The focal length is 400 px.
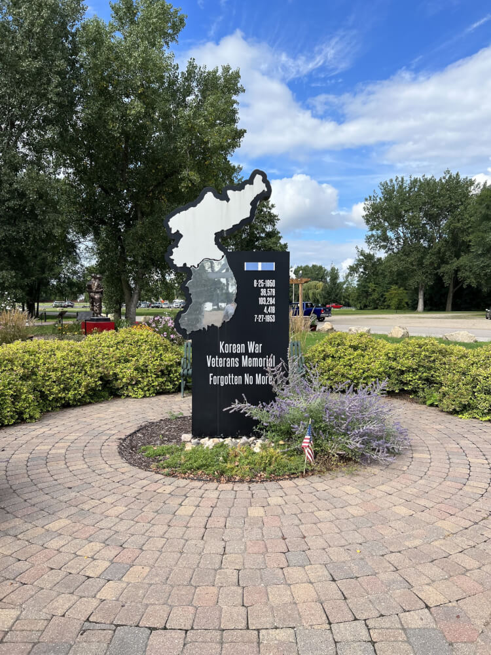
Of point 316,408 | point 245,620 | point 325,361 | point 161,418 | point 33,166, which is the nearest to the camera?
point 245,620

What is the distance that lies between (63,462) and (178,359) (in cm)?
301

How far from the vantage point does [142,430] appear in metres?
4.70

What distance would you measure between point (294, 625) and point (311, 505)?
3.67 feet

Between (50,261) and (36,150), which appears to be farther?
(50,261)

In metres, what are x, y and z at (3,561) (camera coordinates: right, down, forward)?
(-1.38, 1.33, 2.27)

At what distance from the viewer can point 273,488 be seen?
318 cm

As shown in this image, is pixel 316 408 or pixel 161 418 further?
pixel 161 418

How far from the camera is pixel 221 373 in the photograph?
4.42 meters

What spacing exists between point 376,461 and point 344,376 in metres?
2.49

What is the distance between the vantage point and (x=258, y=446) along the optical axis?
13.1ft

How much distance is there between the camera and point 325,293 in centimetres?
6488

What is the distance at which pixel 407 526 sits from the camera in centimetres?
260

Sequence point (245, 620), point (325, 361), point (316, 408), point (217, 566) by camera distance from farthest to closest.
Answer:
point (325, 361), point (316, 408), point (217, 566), point (245, 620)

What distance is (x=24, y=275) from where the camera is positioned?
19547mm

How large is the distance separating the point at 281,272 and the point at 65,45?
17442 mm

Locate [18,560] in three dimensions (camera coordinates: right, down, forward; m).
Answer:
(-1.30, 1.33, 2.27)

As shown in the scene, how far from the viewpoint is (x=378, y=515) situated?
2.75 meters

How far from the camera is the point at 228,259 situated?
4422 mm

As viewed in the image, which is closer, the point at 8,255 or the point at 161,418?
the point at 161,418

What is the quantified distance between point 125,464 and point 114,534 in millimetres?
1197

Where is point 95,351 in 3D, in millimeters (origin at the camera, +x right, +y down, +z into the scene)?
(-2386, 379, 6328)

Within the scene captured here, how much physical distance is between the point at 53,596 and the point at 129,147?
18.8 metres
